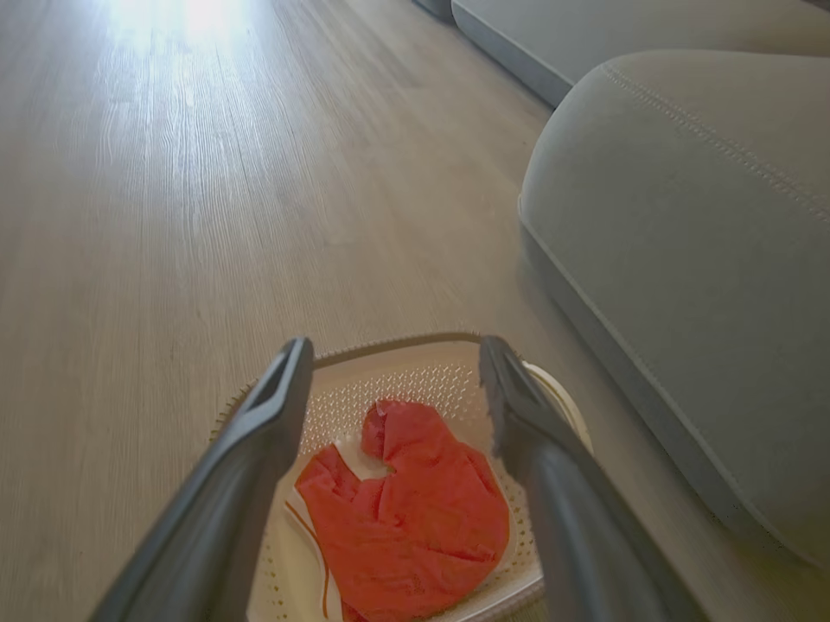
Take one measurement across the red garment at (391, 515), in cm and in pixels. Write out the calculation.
True size: about 18.2 cm
Endpoints: (321, 548), (490, 469)
Size in the image = sqrt((490 - 321)^2 + (548 - 469)^2) = 187 px
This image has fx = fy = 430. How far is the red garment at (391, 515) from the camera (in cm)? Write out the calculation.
Depth = focal length * true size / size in the image = 430 * 18.2 / 187 = 41.9 cm
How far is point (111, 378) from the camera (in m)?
0.516
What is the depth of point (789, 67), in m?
0.456
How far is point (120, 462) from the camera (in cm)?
45.3
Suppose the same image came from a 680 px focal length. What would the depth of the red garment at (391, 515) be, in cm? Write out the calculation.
Depth = focal length * true size / size in the image = 680 * 18.2 / 187 = 66.2 cm
